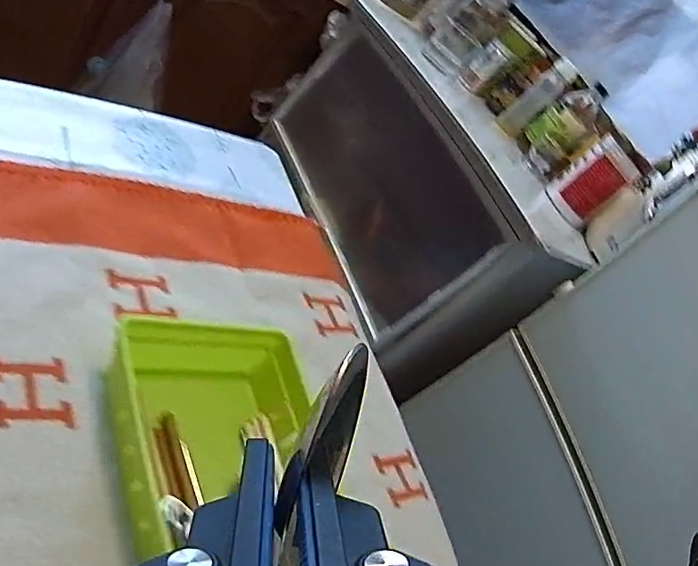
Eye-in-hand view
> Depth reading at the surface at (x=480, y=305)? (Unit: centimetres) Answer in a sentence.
The estimated depth of the surface at (x=480, y=305) from the camera is 77.2 cm.
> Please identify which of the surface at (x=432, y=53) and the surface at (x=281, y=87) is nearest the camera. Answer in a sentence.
Between the surface at (x=432, y=53) and the surface at (x=281, y=87), the one closer to the camera is the surface at (x=432, y=53).
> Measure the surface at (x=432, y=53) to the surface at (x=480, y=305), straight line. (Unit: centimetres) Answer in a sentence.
The distance of the surface at (x=432, y=53) from the surface at (x=480, y=305) is about 47.3 cm.
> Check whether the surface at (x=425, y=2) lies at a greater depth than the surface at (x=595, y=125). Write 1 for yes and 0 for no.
1
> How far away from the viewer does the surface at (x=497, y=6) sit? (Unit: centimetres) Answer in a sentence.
The z-distance from the camera to the surface at (x=497, y=6) is 97.7 cm.
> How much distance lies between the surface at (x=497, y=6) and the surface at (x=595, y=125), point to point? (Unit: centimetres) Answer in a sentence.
Going straight from the surface at (x=497, y=6) to the surface at (x=595, y=125) covers 31.2 cm.
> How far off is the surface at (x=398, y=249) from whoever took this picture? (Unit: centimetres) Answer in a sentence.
The estimated depth of the surface at (x=398, y=249) from the camera is 86.3 cm.
